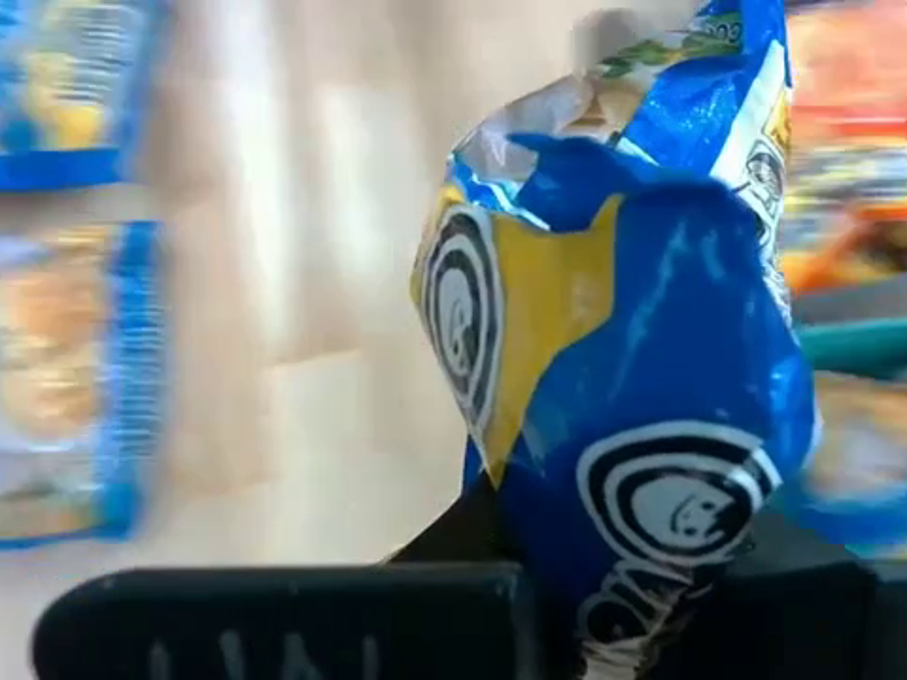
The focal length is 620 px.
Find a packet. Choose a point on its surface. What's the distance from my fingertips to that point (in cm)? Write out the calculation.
Where the fingertips would meet: pixel (602, 446), depth ~ 10.9 cm
Packet: pixel (53, 327), depth ~ 22.8 cm
Forward = object depth - fingertip depth = 22.8 - 10.9 = 11.9 cm
Right of the fingertips ~ -19.2 cm
Down from the fingertips ~ -2.3 cm
Total distance = sqrt(forward**2 + right**2 + down**2) = sqrt(11.9**2 + (-19.2)**2 + (-2.3)**2) = 22.7 cm
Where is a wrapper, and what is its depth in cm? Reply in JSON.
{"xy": [599, 289], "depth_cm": 5.9}
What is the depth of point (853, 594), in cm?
3.9
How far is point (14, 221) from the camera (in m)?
0.278
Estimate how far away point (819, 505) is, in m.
0.226
